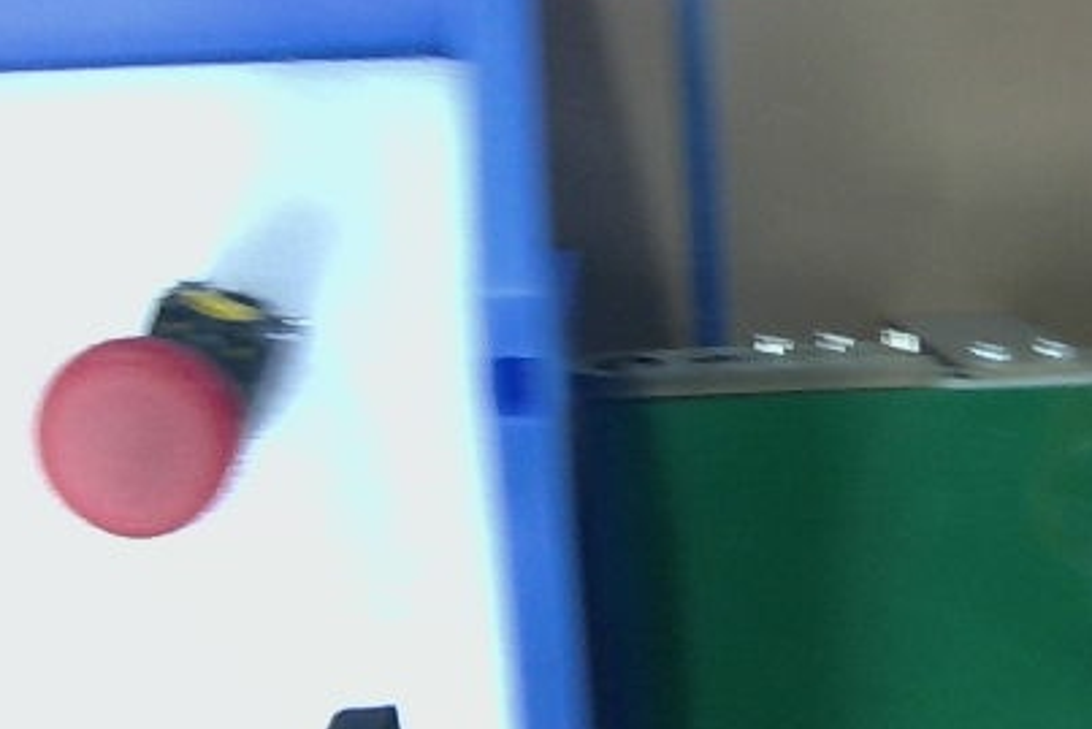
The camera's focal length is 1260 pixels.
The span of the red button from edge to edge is 1.4 inches.
